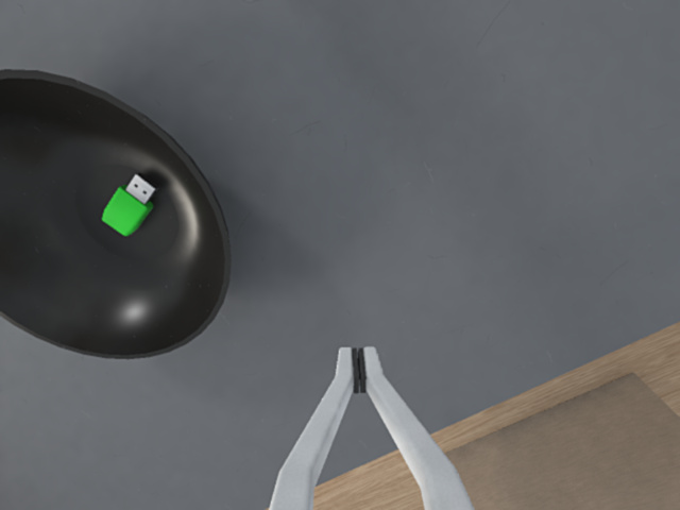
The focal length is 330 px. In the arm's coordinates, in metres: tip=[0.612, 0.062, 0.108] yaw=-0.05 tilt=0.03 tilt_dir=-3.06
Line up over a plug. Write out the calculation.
Plug: pixel (130, 205)
Going straight down, the gripper lands at: (355, 292)
Offset right in the image ≈ -0.126 m
Offset up in the image ≈ 0.062 m
Image right, in the arm's axes = (cos(yaw), sin(yaw)) = (cos(-0.05), sin(-0.05)) = (0.999, -0.050)
Image up, in the arm's axes = (-sin(yaw), cos(yaw)) = (0.050, 0.999)
Move = offset right · image right + offset up · image up = -0.126 · (0.999, -0.050) + 0.062 · (0.050, 0.999) = (-0.123, 0.068) m
New position = tip + move = (0.612, 0.062) + (-0.123, 0.068) = (0.489, 0.130) m
Distance to move = √((-0.123)² + 0.068²) = 0.141 m
Lined up to begin with (within 0.02 m)? 0.141 ≥ 0.02, so no
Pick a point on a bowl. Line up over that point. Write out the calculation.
Bowl: pixel (68, 237)
Going straight down, the gripper lands at: (355, 292)
Offset right in the image ≈ -0.173 m
Offset up in the image ≈ 0.040 m
Image right, in the arm's axes = (cos(yaw), sin(yaw)) = (cos(-0.05), sin(-0.05)) = (0.999, -0.050)
Image up, in the arm's axes = (-sin(yaw), cos(yaw)) = (0.050, 0.999)
Move = offset right · image right + offset up · image up = -0.173 · (0.999, -0.050) + 0.040 · (0.050, 0.999) = (-0.171, 0.049) m
New position = tip + move = (0.612, 0.062) + (-0.171, 0.049) = (0.441, 0.111) m
Distance to move = √((-0.171)² + 0.049²) = 0.178 m
Lined up to begin with (within 0.02 m)? 0.178 ≥ 0.02, so no
